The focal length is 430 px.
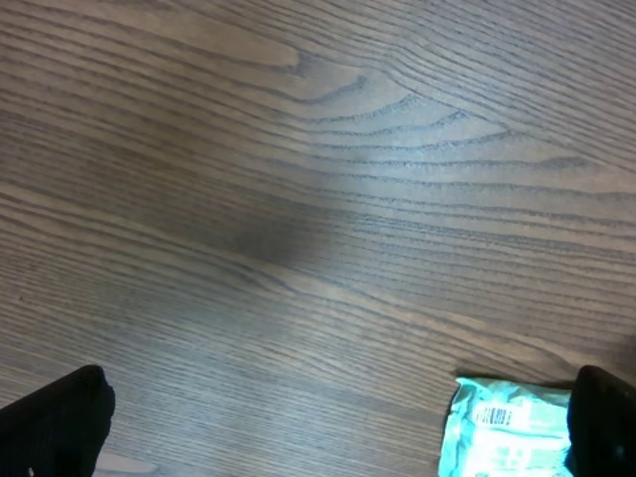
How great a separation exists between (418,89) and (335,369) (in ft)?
0.600

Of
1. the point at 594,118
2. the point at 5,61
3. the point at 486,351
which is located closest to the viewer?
the point at 5,61

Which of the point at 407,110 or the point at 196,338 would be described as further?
the point at 196,338

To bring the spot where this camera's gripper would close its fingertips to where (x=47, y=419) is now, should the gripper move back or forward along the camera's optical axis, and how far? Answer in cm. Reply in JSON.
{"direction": "back", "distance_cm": 2.2}

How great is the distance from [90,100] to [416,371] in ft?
0.855

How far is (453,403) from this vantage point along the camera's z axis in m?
0.297

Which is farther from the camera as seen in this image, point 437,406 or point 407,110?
point 437,406

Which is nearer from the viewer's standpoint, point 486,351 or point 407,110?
point 407,110

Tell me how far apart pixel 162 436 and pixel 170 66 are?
0.236m

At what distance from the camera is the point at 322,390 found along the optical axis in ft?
0.948

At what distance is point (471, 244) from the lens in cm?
27.2

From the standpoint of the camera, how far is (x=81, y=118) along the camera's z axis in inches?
9.48

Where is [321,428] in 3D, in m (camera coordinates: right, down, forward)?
(0.002, 0.131, 0.296)

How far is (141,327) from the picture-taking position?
271 mm

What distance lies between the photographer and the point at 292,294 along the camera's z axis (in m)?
0.272

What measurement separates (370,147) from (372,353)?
5.24 inches

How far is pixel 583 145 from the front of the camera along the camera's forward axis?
262mm

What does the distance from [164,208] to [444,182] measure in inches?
6.64

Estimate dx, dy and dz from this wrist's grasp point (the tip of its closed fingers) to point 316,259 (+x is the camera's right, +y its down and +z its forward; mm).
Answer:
(-1, -21, 173)

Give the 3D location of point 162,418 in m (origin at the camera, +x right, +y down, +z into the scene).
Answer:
(-0.104, 0.120, 0.286)

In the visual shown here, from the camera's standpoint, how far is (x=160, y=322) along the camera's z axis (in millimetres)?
271

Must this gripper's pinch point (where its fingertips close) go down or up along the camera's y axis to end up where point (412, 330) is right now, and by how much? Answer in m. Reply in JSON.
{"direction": "down", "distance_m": 0.027}

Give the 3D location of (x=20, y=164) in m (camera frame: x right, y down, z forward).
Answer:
(-0.169, -0.042, 0.244)

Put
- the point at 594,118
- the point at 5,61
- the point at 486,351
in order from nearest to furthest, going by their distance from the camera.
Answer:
the point at 5,61
the point at 594,118
the point at 486,351

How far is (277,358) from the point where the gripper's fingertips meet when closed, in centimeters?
19.3

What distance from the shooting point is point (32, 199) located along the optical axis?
0.249 meters
